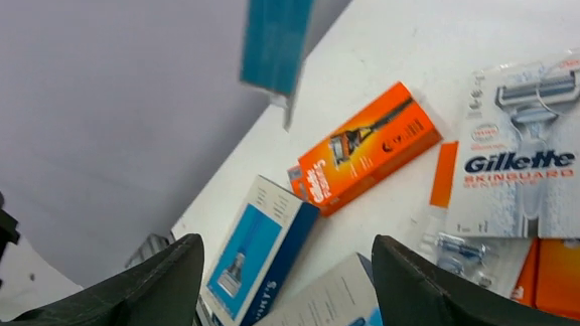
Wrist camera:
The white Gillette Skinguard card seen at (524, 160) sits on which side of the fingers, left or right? Right.
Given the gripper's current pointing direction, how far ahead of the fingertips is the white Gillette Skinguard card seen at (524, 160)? 0.152 metres.
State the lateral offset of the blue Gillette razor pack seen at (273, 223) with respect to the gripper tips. Left: 0.015 metres.
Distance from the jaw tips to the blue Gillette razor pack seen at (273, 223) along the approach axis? 0.207 metres.
